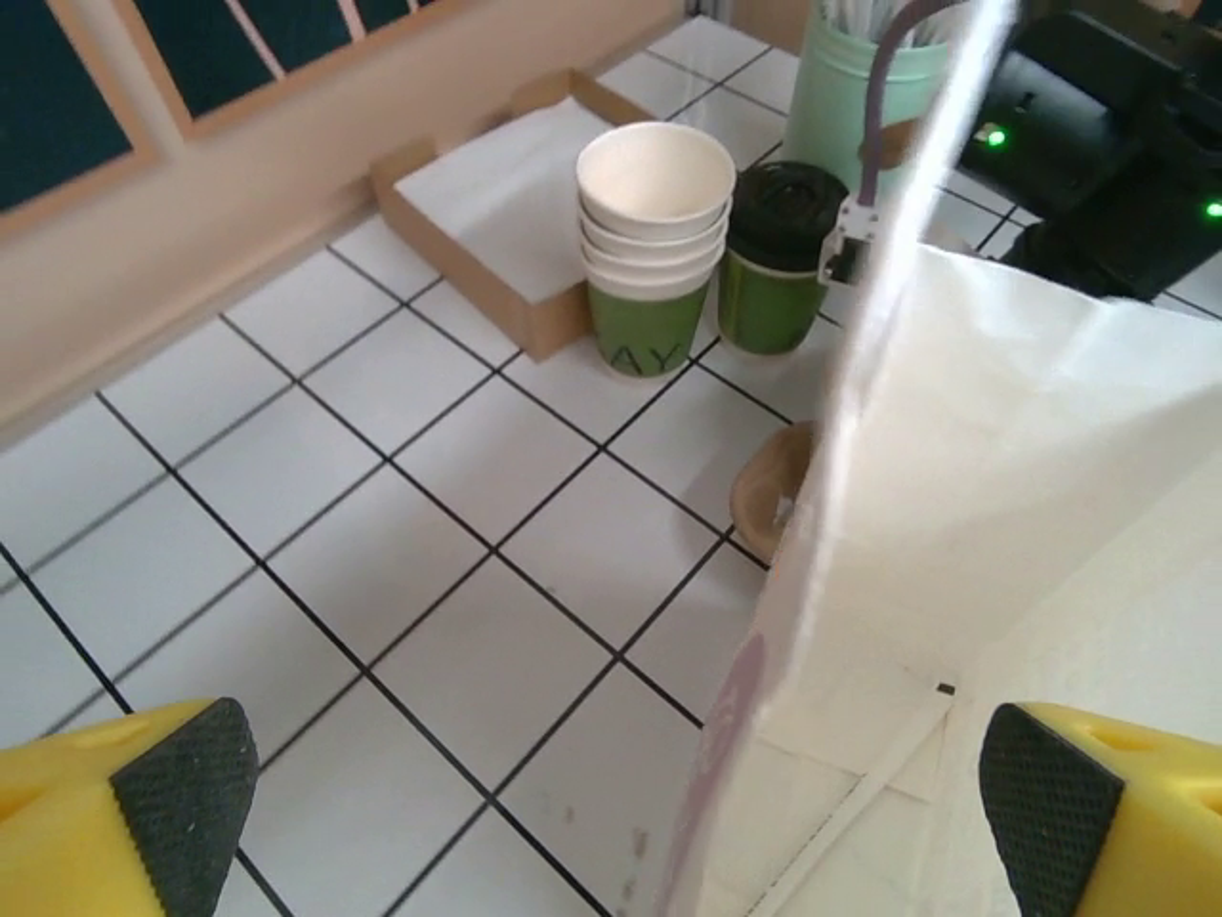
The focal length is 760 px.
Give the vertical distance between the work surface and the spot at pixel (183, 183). 7.8 cm
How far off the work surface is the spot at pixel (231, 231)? 2.9 cm
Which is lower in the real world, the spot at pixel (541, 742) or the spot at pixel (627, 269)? The spot at pixel (541, 742)
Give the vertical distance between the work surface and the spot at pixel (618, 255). 12.6 cm
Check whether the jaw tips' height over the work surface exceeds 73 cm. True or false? False
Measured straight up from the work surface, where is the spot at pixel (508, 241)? 3.2 cm
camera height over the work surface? 41.4 cm
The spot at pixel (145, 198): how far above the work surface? 8.1 cm
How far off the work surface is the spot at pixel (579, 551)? 0.0 cm
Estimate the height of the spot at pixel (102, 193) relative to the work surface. 9.7 cm
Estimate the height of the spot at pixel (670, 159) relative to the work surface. 14.4 cm
